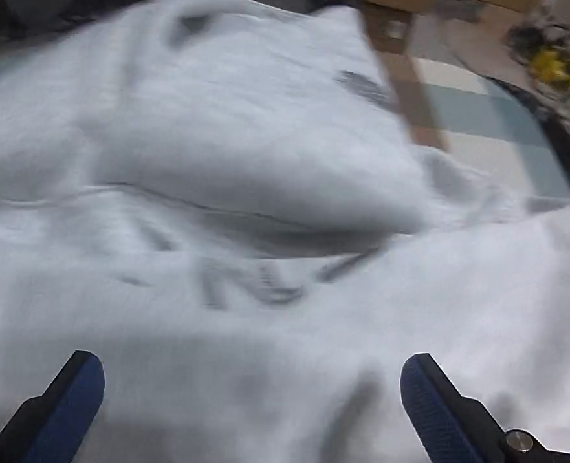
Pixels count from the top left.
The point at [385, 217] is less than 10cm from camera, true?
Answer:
No.
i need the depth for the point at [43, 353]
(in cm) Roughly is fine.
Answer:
From where the picture was taken, the point at [43, 353] is about 14cm away.
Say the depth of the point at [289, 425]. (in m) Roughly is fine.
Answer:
From the viewpoint of this photo, the point at [289, 425] is 0.12m away.
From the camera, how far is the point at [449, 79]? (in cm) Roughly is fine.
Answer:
The point at [449, 79] sits 28cm from the camera.
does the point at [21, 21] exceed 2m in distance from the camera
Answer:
No.
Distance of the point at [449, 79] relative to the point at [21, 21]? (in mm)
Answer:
In the real scene, the point at [21, 21] and the point at [449, 79] are separated by 1649mm, point to point.
